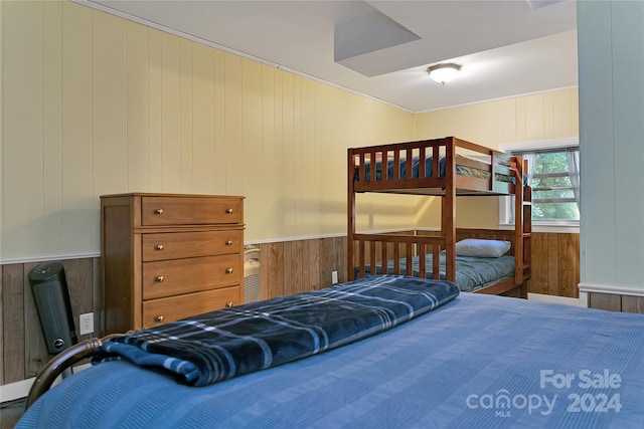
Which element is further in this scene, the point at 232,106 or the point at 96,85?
the point at 232,106

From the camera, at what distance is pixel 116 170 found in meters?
2.80

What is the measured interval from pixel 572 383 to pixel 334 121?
12.4 feet

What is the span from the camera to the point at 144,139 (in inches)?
116

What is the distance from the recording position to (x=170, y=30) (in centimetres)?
304

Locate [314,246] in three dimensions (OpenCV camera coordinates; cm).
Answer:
(-7, 31, 418)

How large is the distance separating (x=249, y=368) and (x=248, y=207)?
2.68 metres

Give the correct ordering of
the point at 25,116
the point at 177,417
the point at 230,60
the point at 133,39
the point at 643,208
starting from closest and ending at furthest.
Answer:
the point at 177,417 < the point at 643,208 < the point at 25,116 < the point at 133,39 < the point at 230,60

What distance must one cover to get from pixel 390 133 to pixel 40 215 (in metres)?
3.87

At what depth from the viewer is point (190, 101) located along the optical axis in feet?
10.5

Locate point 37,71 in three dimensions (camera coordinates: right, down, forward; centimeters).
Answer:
(-164, -83, 248)

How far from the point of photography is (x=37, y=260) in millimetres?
2479

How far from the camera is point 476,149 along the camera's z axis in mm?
3625

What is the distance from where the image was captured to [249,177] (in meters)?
3.61

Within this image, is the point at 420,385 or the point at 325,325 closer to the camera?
the point at 420,385

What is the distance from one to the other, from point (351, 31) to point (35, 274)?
248cm

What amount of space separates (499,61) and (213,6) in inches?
97.6

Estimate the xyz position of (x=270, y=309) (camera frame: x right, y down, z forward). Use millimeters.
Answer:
(-171, 316, 1417)

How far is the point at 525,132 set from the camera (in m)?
4.85

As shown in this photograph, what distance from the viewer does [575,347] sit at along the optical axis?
1.16 meters

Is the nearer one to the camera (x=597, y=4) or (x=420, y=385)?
(x=420, y=385)

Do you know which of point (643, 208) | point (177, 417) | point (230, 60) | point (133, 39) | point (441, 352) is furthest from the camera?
point (230, 60)

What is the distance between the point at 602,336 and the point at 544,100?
13.6 feet
